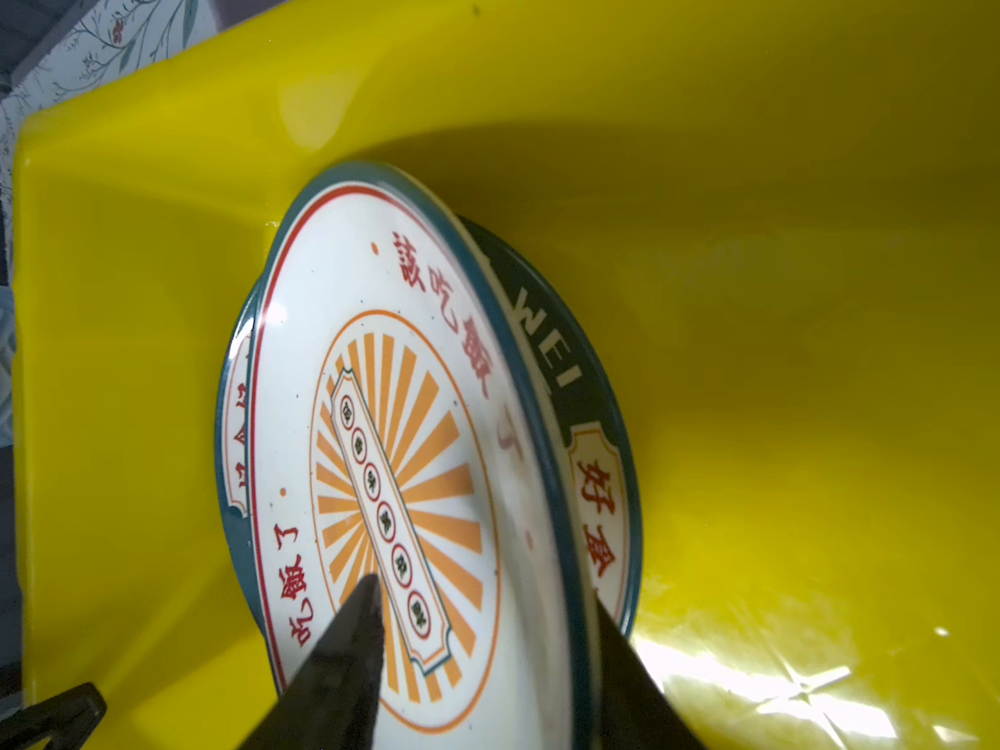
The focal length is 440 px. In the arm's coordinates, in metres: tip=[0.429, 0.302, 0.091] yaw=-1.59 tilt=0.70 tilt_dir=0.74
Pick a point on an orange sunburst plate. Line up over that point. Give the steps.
Orange sunburst plate: at (399, 457)
Going straight down, the gripper lands at: (488, 581)
Gap right in the picture ≈ -0.036 m
Gap up in the picture ≈ 0.021 m
Picture right, in the arm's axes = (cos(yaw), sin(yaw)) = (cos(-1.59), sin(-1.59)) = (-0.019, -1.000)
Picture up, in the arm's axes = (-sin(yaw), cos(yaw)) = (1.000, -0.019)
Move = gap right × picture right + gap up × picture up = -0.036 × (-0.019, -1.000) + 0.021 × (1.000, -0.019) = (0.022, 0.036) m
Target = tip + move = (0.429, 0.302) + (0.022, 0.036) = (0.451, 0.338) m
Distance to move = √(0.022² + 0.036²) = 0.042 m
Lined up before moving (within 0.02 m)? 0.042 ≥ 0.02, so no
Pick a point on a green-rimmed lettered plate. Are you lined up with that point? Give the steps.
Green-rimmed lettered plate: at (601, 497)
Going straight down, the gripper lands at: (488, 581)
Gap right in the picture ≈ 0.019 m
Gap up in the picture ≈ 0.012 m
Picture right, in the arm's axes = (cos(yaw), sin(yaw)) = (cos(-1.59), sin(-1.59)) = (-0.019, -1.000)
Picture up, in the arm's axes = (-sin(yaw), cos(yaw)) = (1.000, -0.019)
Move = gap right × picture right + gap up × picture up = 0.019 × (-0.019, -1.000) + 0.012 × (1.000, -0.019) = (0.012, -0.019) m
Target = tip + move = (0.429, 0.302) + (0.012, -0.019) = (0.441, 0.283) m
Distance to move = √(0.012² + (-0.019)²) = 0.022 m
Lined up (within 0.02 m)? 0.022 ≥ 0.02, so no
